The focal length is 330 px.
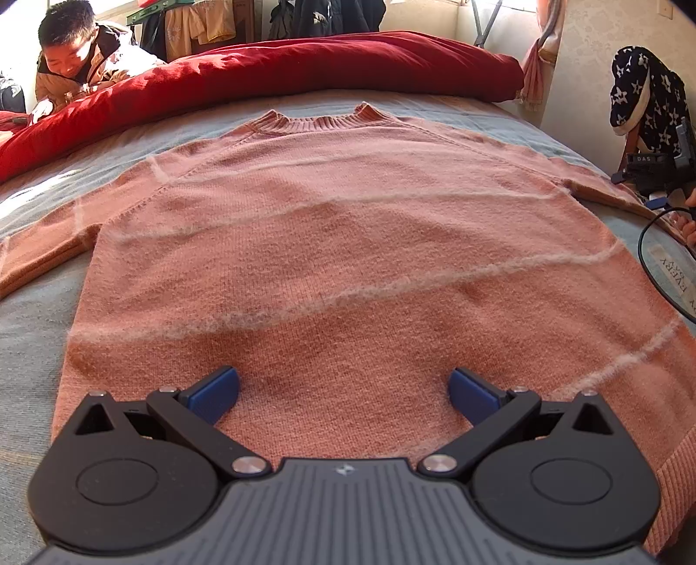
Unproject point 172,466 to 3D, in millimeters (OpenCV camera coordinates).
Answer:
(-35, 36, 53)

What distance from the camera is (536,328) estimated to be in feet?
0.540

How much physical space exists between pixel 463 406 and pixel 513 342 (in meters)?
0.058

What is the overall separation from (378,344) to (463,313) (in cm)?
5.3

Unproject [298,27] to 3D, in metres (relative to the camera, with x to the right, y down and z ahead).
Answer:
(-0.204, -1.161, 1.055)

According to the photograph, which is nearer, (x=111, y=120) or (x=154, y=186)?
(x=154, y=186)

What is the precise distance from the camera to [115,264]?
18.6 cm

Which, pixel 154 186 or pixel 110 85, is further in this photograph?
pixel 110 85

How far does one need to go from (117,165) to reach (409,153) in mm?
390

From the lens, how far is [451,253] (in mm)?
201

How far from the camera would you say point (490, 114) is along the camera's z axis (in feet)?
1.908

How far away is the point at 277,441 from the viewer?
123mm

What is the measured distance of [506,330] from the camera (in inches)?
6.43

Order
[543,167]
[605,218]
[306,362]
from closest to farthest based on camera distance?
[306,362] < [605,218] < [543,167]

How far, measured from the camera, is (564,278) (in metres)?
0.196

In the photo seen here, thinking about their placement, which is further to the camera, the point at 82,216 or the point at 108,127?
the point at 108,127

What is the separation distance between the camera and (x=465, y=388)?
12.3cm

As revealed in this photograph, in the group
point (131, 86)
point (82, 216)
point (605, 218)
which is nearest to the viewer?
point (82, 216)

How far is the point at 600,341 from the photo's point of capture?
0.159 meters

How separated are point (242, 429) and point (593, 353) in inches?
7.85

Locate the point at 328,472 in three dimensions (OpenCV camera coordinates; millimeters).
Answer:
(-3, 35, 56)

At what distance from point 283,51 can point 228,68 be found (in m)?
0.118

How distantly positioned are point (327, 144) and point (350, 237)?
0.173 metres
